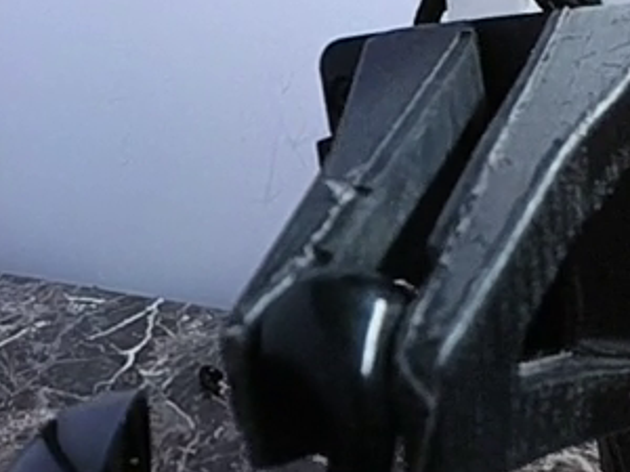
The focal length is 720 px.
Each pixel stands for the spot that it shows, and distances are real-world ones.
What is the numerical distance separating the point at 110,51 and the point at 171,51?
0.071 meters

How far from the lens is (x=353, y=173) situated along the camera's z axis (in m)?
0.084

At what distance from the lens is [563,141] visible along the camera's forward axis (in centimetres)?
7.7

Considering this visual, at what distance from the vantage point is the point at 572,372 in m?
0.085

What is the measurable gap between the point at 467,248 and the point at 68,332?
595 mm

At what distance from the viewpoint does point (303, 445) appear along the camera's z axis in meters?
0.064

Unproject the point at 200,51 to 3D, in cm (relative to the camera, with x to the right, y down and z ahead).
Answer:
(-11.3, -18.9, 71.4)

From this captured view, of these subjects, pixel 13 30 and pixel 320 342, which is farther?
pixel 13 30

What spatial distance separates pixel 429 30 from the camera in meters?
0.117

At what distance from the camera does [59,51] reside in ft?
2.442

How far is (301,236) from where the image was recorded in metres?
0.076

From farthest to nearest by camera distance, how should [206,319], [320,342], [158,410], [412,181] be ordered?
[206,319] > [158,410] > [412,181] > [320,342]

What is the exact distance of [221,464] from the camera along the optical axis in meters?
0.443

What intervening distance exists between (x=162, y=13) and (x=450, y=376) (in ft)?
2.355

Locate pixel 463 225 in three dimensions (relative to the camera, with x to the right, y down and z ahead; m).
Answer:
(0.014, -0.001, 0.069)

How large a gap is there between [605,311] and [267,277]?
0.060 m

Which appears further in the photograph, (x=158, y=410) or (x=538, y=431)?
(x=158, y=410)

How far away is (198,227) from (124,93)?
165mm

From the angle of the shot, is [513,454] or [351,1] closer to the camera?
[513,454]

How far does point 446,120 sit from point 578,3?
0.154ft

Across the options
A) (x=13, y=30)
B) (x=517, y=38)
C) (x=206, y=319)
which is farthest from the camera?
(x=13, y=30)

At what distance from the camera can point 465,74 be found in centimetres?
10.6

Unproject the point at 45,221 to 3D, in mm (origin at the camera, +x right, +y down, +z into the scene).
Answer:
(-313, -20, 800)
